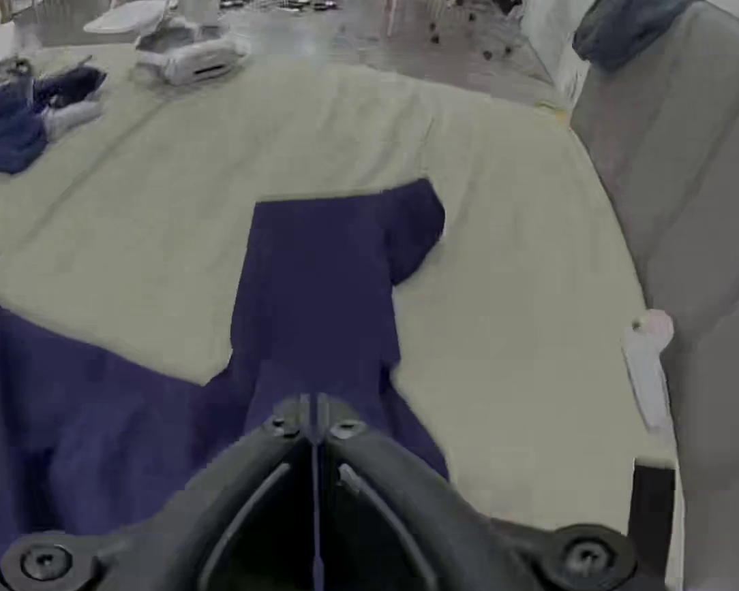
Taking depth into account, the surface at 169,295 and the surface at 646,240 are 62 cm apart.
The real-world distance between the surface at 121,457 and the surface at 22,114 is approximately 65 cm.
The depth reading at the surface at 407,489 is 7 cm.
